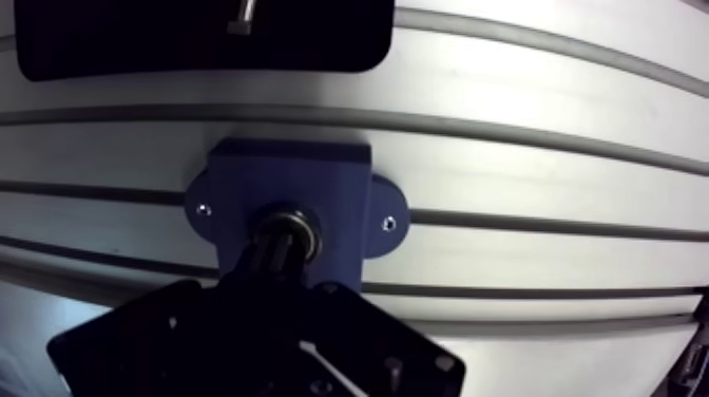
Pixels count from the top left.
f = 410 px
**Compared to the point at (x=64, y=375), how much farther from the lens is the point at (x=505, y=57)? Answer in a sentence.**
The gap is 84 millimetres.

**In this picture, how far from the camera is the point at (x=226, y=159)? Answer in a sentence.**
That's 176 millimetres.

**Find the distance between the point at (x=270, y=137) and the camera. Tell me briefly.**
193 millimetres.

